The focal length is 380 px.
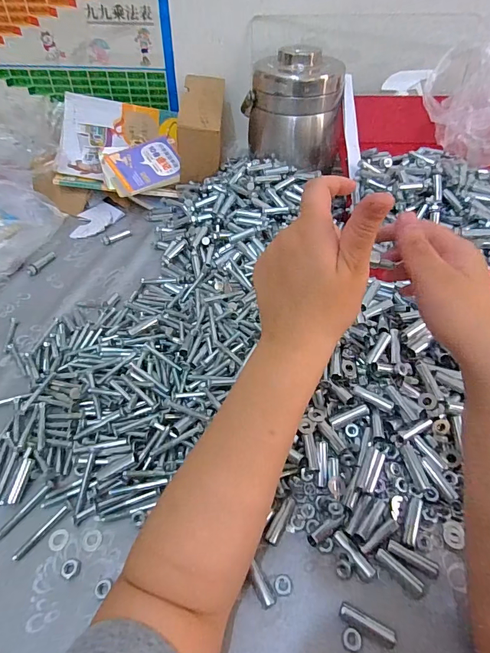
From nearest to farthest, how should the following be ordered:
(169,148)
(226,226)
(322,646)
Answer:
(322,646) → (226,226) → (169,148)

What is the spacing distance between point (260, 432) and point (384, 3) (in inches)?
31.63

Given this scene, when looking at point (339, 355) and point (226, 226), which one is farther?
point (226, 226)

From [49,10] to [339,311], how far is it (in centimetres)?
81.5

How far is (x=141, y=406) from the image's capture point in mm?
400

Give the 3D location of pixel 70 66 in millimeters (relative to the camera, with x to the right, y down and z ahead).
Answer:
(-344, -513, 732)

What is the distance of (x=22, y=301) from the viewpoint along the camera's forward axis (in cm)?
55.0

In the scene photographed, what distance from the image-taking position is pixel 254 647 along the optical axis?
286 mm

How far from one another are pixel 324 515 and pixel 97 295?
40.7 cm

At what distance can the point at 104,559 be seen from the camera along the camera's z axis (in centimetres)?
32.4

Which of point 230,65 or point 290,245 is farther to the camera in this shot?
point 230,65

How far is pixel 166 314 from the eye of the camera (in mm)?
495

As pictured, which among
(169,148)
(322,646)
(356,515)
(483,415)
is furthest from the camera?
(169,148)

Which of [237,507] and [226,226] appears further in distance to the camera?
[226,226]

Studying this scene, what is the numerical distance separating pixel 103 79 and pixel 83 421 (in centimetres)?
69.9

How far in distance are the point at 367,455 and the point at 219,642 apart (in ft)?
0.609

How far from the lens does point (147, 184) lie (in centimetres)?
67.1

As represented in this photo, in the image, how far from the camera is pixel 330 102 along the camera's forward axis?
0.611 m

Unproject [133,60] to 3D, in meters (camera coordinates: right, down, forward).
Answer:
(-0.217, -0.517, 0.721)

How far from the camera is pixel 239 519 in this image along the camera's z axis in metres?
0.256

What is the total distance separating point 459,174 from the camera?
0.540m

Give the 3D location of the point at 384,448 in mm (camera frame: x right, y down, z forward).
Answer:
(131, 114, 365)

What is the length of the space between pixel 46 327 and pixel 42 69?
57.5 centimetres
